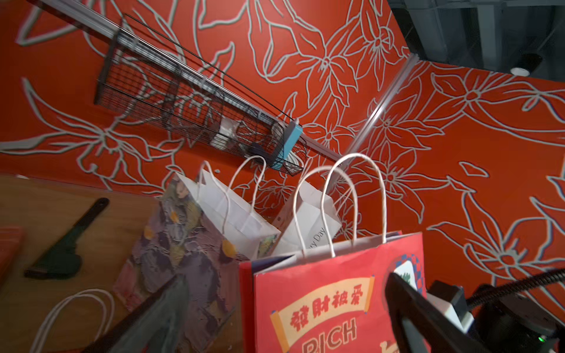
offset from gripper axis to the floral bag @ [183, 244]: left 17.0 centimetres and down 16.3 centimetres
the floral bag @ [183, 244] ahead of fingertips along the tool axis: 17.9 centimetres
